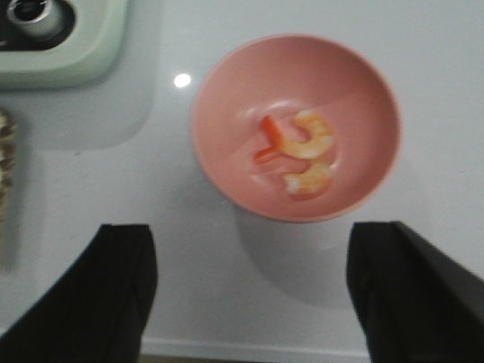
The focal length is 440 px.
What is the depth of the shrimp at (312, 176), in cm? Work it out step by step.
Real size ~ 3.5 cm
Opposite edges: (286, 190), (330, 168)
Size in pixels = sqrt((330 - 286)**2 + (190 - 168)**2) = 49 px
Distance from the camera = focal length * real size / size in pixels = 440 * 3.5 / 49 = 31.4 cm
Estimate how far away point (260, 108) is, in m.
0.340
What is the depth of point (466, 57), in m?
0.353
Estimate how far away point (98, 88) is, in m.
0.381
